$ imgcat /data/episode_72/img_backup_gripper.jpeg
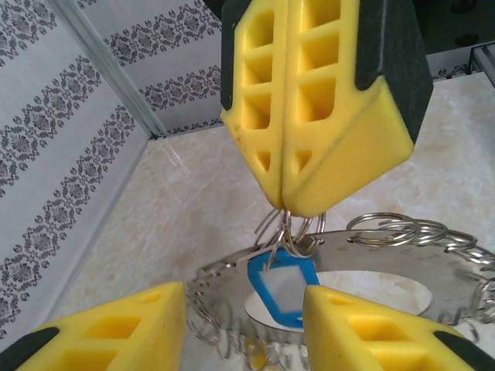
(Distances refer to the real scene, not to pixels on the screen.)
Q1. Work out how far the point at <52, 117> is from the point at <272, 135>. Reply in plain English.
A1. The distance of the point at <52, 117> from the point at <272, 135> is about 64.3 cm.

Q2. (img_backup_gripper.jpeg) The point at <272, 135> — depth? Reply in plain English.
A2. In camera coordinates, the point at <272, 135> has a depth of 8.5 cm.

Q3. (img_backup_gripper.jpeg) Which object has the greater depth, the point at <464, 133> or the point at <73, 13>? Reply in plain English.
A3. Of the point at <464, 133> and the point at <73, 13>, the one with the larger depth is the point at <73, 13>.

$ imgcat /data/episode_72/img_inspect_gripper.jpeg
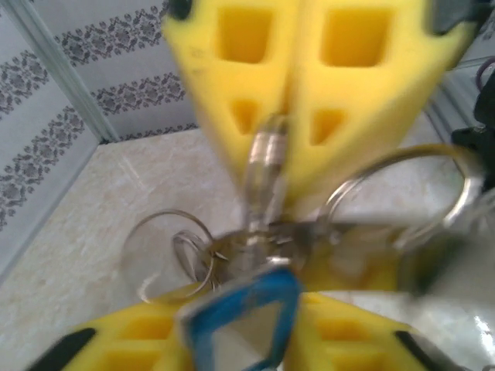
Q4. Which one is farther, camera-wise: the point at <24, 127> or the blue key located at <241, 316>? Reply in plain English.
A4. For the point at <24, 127> versus the blue key located at <241, 316>, the deeper object is the point at <24, 127>.

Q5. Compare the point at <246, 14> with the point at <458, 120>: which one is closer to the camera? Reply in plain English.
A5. In this photo, of the point at <246, 14> and the point at <458, 120>, the one closer to the camera is the point at <246, 14>.

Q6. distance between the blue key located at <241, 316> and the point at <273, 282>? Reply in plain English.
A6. The point at <273, 282> lies at a distance from the blue key located at <241, 316> of about 1.0 cm.

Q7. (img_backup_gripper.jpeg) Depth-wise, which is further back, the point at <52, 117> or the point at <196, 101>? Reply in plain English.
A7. Between the point at <52, 117> and the point at <196, 101>, the more distant from the lens is the point at <196, 101>.

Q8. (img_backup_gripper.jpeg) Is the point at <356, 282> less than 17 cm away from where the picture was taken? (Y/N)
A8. N

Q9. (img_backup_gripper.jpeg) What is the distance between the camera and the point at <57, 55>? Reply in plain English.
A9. Looking through the camera, the point at <57, 55> is about 61.2 cm away.

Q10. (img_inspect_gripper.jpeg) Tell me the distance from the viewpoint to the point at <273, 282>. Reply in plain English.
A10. The depth of the point at <273, 282> is 6.0 cm.

